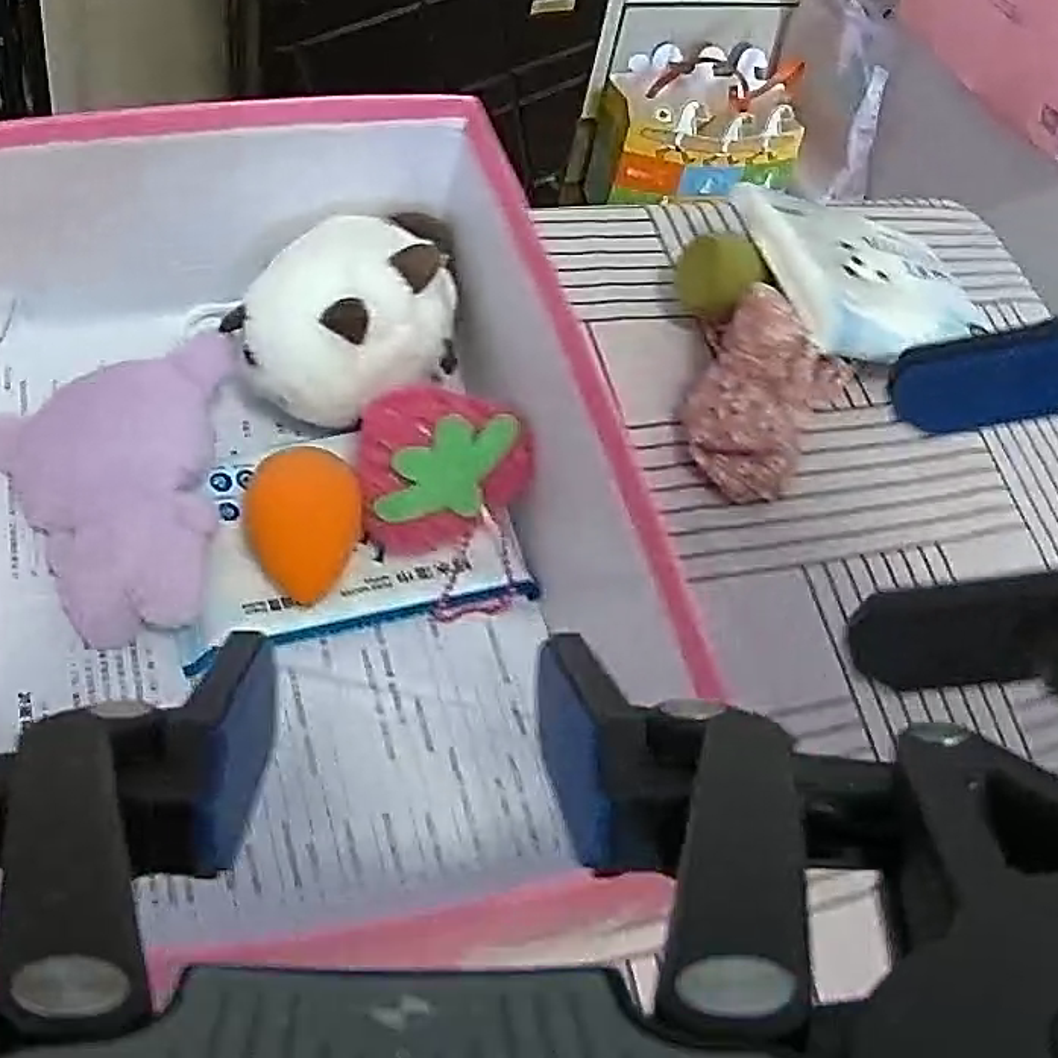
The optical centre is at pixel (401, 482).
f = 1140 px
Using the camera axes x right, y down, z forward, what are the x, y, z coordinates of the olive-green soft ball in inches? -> (5.5, -2.3, 18.7)
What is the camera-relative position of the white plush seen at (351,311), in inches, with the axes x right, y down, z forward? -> (-0.6, -1.2, 15.4)
